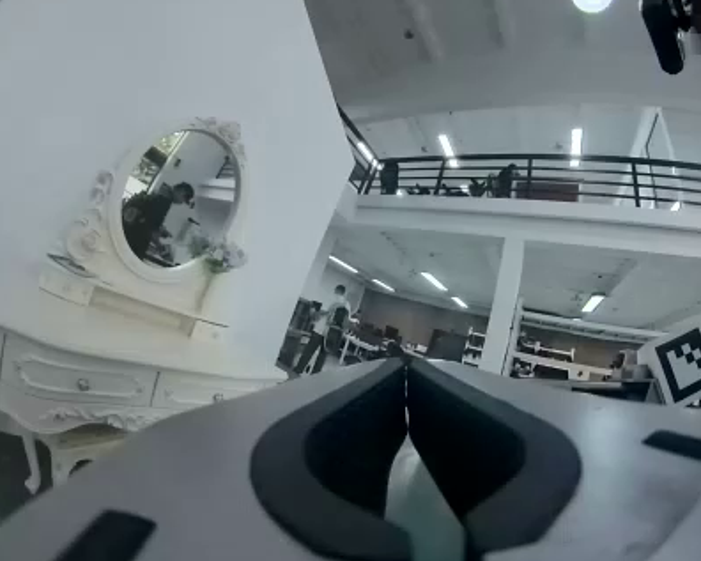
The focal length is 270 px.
Under 1300 centimetres from the camera, the spot at pixel 454,328?
Yes
Please tell me the depth of the spot at pixel 542,335 as seen from the camera. I need it in centimetres. Don't use digits.
Four hundred ninety-nine centimetres
the depth at the spot at pixel 450,53 in centimetres? Don't use digits.
Three hundred twenty-one centimetres
the spot at pixel 588,402 or the spot at pixel 225,282 nearer to camera
The spot at pixel 588,402
